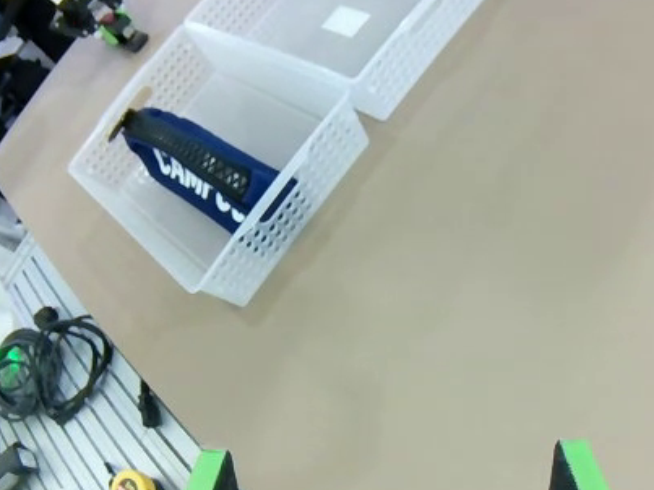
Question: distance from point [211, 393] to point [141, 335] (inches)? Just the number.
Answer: 5

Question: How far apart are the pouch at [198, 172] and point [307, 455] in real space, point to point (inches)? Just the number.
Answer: 10

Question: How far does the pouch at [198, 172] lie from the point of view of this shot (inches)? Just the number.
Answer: 20

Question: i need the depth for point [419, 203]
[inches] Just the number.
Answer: 19

